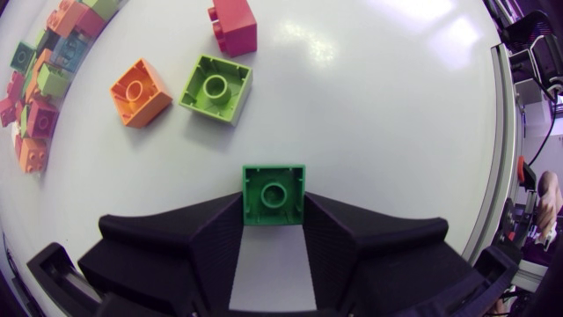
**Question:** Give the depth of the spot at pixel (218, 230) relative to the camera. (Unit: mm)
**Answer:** Roughly 62mm.

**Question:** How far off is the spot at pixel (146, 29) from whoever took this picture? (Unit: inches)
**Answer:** Roughly 4.7in.

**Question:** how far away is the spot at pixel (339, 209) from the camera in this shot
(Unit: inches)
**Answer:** Roughly 2.7in.

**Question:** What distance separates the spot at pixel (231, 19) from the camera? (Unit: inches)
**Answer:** Roughly 3.7in.

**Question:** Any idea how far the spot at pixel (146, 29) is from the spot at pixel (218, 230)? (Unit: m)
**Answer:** Roughly 0.161m.

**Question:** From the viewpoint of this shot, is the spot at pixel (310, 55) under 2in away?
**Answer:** No.

